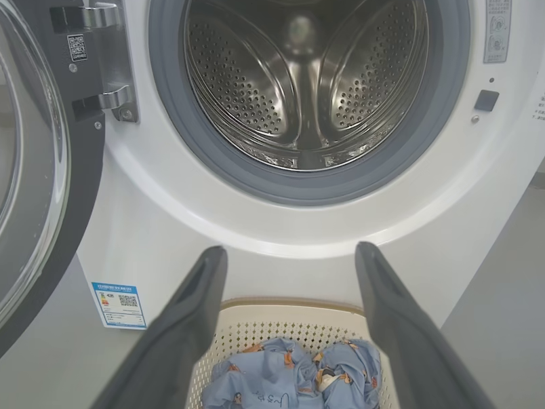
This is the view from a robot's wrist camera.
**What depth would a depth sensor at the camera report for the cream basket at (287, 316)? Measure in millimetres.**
523

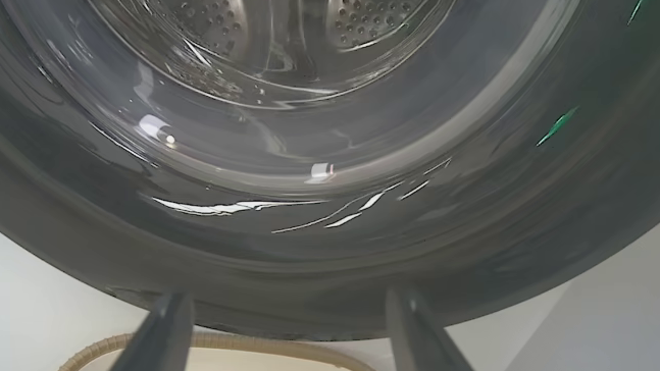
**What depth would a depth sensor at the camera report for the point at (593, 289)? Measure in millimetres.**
847

